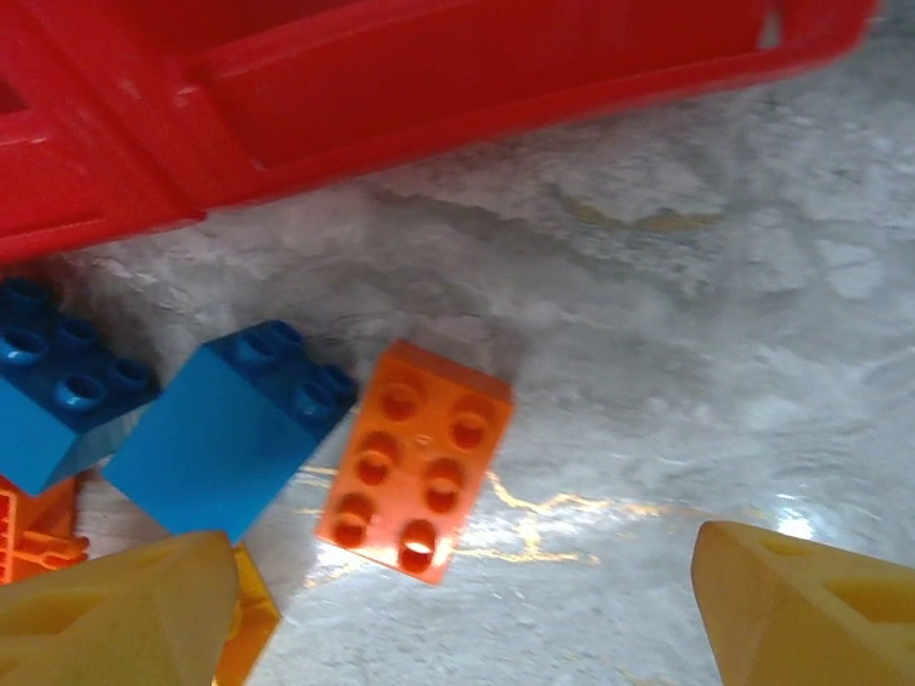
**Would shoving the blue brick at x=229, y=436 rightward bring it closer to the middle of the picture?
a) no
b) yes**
b

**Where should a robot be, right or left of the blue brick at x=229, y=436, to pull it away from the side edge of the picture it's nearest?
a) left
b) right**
b

